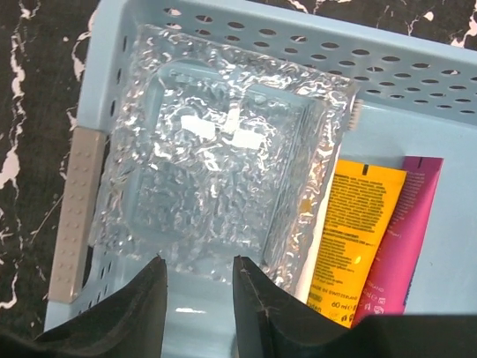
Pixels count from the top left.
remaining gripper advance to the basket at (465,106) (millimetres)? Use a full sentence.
The gripper's remaining advance to be level with the basket at (465,106) is 105 millimetres.

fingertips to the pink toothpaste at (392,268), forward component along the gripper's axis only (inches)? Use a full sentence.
Measured along the approach axis, the fingertips are short of the pink toothpaste at (392,268) by 1.5 inches.

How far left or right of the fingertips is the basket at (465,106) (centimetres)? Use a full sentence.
The horizontal offset in the image from the tool tip to the basket at (465,106) is 16.0 centimetres to the right.

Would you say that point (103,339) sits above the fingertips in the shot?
No.

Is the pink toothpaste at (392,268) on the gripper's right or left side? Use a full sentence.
The side of the gripper that the pink toothpaste at (392,268) is on is the right.

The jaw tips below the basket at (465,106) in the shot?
Yes.

